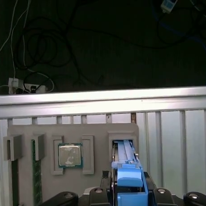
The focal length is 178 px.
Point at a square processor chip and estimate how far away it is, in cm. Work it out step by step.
Pixel: (70, 155)
Opposite edges: (57, 155), (82, 155)
Size in pixels = 82 - 57 = 25 px
True size ≈ 3.7 cm
Distance = focal length * true size / size in pixels = 178 * 3.7 / 25 = 26.3 cm
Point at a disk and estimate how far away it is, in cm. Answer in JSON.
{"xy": [127, 157], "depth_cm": 16.9}
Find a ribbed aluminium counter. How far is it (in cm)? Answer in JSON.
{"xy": [196, 147], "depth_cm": 29.2}
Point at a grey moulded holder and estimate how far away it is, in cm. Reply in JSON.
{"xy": [93, 134], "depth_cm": 28.0}
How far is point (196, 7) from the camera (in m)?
1.11
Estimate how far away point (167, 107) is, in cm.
29.0
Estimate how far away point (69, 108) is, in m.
0.29
